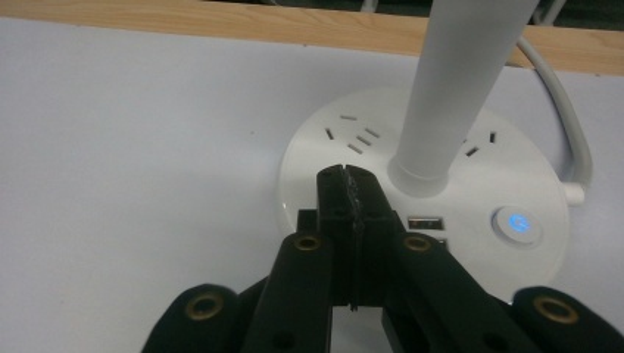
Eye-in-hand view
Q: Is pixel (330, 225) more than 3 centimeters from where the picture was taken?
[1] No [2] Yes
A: [2] Yes
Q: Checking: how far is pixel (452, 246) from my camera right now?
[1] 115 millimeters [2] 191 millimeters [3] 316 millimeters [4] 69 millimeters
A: [1] 115 millimeters
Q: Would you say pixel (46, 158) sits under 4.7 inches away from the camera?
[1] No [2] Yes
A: [1] No
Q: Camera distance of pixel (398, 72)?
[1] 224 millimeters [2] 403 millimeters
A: [1] 224 millimeters
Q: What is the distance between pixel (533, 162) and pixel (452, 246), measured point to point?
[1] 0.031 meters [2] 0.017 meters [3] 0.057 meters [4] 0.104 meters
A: [3] 0.057 meters
